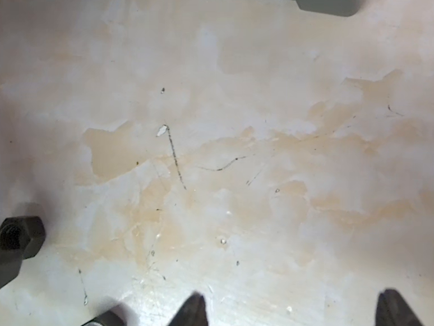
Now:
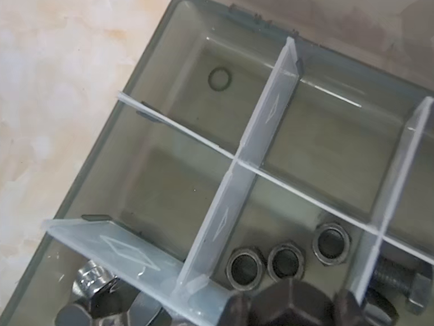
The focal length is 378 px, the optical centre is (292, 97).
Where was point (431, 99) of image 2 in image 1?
out of view
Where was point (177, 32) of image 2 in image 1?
out of view
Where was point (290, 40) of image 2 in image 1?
out of view
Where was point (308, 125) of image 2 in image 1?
out of view
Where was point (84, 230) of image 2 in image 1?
out of view
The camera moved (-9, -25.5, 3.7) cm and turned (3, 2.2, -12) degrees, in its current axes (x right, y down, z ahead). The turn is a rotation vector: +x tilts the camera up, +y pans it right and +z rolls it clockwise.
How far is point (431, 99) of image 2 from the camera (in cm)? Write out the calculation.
Match in image 1: out of view, so can't triangulate
Depth by eye ≈ 17.5 cm
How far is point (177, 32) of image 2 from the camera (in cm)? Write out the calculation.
Match in image 1: out of view, so can't triangulate
Depth by eye ≈ 22.4 cm
